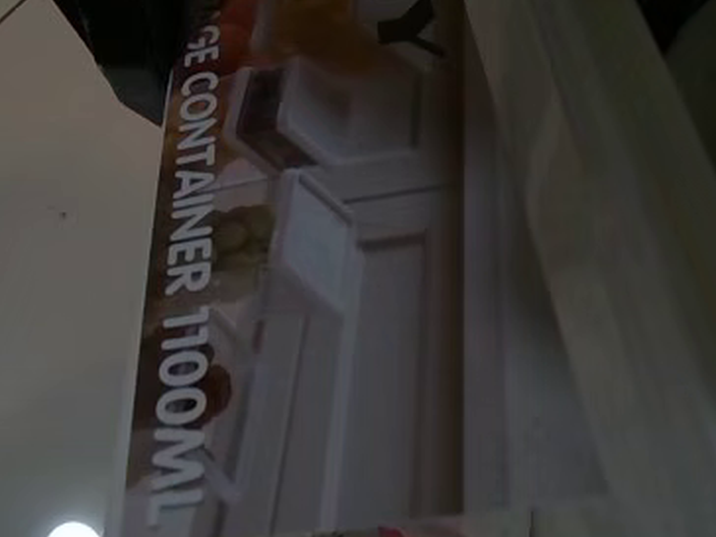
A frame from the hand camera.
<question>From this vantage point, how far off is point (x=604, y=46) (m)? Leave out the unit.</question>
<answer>0.072</answer>
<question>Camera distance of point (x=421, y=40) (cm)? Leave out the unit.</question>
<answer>8.8</answer>
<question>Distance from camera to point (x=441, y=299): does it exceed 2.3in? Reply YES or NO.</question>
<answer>YES.</answer>
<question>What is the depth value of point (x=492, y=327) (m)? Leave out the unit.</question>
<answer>0.079</answer>
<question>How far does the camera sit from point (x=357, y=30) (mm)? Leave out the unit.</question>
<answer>89</answer>
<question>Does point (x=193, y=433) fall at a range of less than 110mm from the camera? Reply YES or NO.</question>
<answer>YES.</answer>
